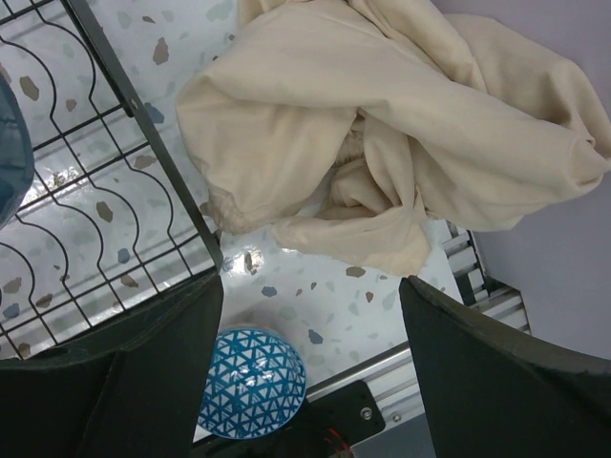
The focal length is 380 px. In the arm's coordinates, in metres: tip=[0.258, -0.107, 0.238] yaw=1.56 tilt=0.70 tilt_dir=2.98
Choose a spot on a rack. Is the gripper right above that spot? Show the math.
Rack: at (95, 190)
Going straight down, the gripper lands at: (288, 223)
Gap right in the image ~ -0.174 m
Gap up in the image ~ 0.022 m
Image right, in the arm's axes = (cos(yaw), sin(yaw)) = (cos(1.56), sin(1.56)) = (0.011, 1.000)
Image up, in the arm's axes = (-sin(yaw), cos(yaw)) = (-1.000, 0.011)
Move = gap right * image right + gap up * image up = -0.174 * (0.011, 1.000) + 0.022 * (-1.000, 0.011) = (-0.024, -0.174) m
Goal = tip + move = (0.258, -0.107) + (-0.024, -0.174) = (0.234, -0.281) m
Length of the move = sqrt((-0.024)**2 + (-0.174)**2) = 0.176 m
Lined up (within 0.02 m)? 0.176 >= 0.02, so no
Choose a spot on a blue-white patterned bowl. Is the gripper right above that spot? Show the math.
Blue-white patterned bowl: at (253, 382)
Going straight down, the gripper lands at: (288, 223)
Gap right in the image ~ -0.035 m
Gap up in the image ~ -0.182 m
Image right, in the arm's axes = (cos(yaw), sin(yaw)) = (cos(1.56), sin(1.56)) = (0.011, 1.000)
Image up, in the arm's axes = (-sin(yaw), cos(yaw)) = (-1.000, 0.011)
Move = gap right * image right + gap up * image up = -0.035 * (0.011, 1.000) + (-0.182) * (-1.000, 0.011) = (0.182, -0.037) m
Goal = tip + move = (0.258, -0.107) + (0.182, -0.037) = (0.440, -0.144) m
Length of the move = sqrt(0.182**2 + (-0.037)**2) = 0.186 m
Lined up (within 0.02 m)? 0.186 >= 0.02, so no
